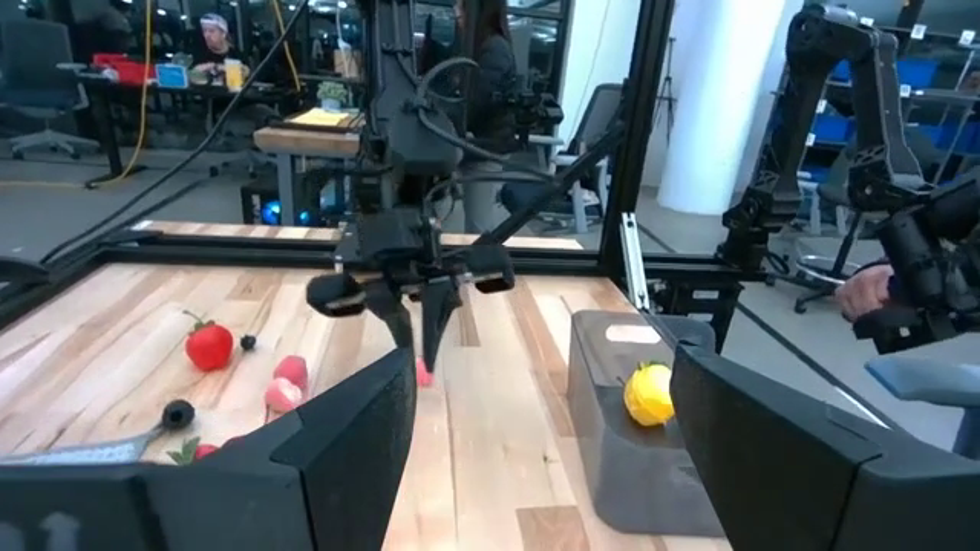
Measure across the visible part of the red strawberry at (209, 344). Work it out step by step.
Actual size ~ 4.7 cm
Edge pixels: (209, 322), (209, 371)
Apparent size = 371 - 322 = 49 px
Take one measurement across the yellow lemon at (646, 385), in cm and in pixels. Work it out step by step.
Actual size ~ 5.5 cm
Edge pixels: (645, 364), (650, 425)
Apparent size = sqrt((650 - 645)**2 + (425 - 364)**2) = 61 px
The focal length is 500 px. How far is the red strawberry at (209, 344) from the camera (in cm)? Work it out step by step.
Distance = focal length * actual size / apparent size = 500 * 4.7 / 49 = 48.0 cm
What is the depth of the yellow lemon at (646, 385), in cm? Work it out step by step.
Distance = focal length * actual size / apparent size = 500 * 5.5 / 61 = 45.1 cm
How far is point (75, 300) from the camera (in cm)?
56.8
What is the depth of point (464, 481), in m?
0.379
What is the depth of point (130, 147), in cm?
385.6
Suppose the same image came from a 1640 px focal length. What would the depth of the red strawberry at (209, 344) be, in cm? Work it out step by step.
Distance = focal length * actual size / apparent size = 1640 * 4.7 / 49 = 157.3 cm
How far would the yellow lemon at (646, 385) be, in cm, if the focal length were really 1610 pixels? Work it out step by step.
Distance = focal length * actual size / apparent size = 1610 * 5.5 / 61 = 145.2 cm
